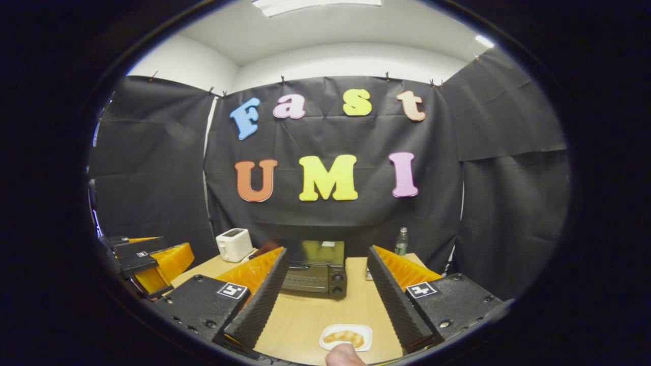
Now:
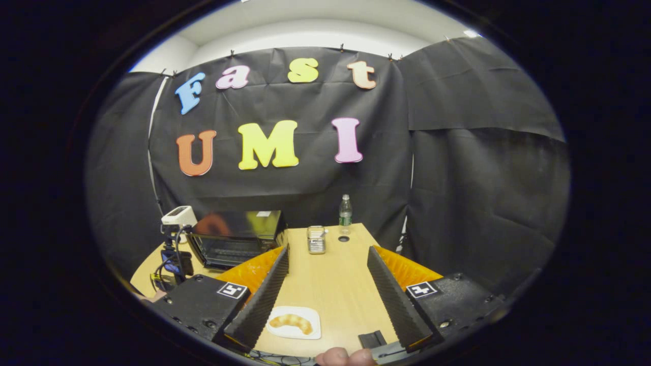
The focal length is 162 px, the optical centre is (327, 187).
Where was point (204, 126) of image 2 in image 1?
[264, 154]
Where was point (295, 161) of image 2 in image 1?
[354, 195]
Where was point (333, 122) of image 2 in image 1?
[390, 157]
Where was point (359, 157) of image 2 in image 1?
[415, 192]
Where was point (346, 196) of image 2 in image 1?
[403, 229]
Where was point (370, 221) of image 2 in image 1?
[421, 251]
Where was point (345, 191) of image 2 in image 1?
[402, 224]
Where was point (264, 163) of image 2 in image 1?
[325, 196]
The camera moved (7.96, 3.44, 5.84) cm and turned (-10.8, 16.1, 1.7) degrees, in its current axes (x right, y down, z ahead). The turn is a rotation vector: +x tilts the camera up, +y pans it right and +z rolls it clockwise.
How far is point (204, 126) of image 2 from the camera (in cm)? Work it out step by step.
In image 1: (264, 154)
Lens distortion: too large to triangulate
Estimated depth ≈ 71.1 cm
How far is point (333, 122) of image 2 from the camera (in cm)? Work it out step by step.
In image 1: (390, 157)
Lens distortion: too large to triangulate
Estimated depth ≈ 87.8 cm
